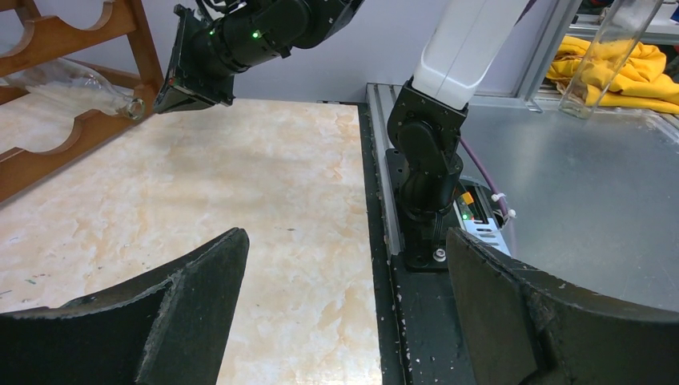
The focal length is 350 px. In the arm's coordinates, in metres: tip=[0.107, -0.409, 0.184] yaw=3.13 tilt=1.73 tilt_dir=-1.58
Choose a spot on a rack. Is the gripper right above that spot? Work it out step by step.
Rack: pixel (50, 40)
Where the gripper would land: below the image
Offset right in the image ≈ -0.311 m
Offset up in the image ≈ 0.280 m
Image right, in the arm's axes = (cos(yaw), sin(yaw)) = (cos(3.13), sin(3.13)) = (-1.000, 0.012)
Image up, in the arm's axes = (-sin(yaw), cos(yaw)) = (-0.012, -1.000)
Move = offset right × image right + offset up × image up = -0.311 × (-1.000, 0.012) + 0.280 × (-0.012, -1.000) = (0.308, -0.284) m
Goal = tip + move = (0.107, -0.409) + (0.308, -0.284) = (0.415, -0.693) m
Distance to move = √(0.308² + (-0.284)²) = 0.419 m
Lined up (within 0.02 m)? 0.419 ≥ 0.02, so no
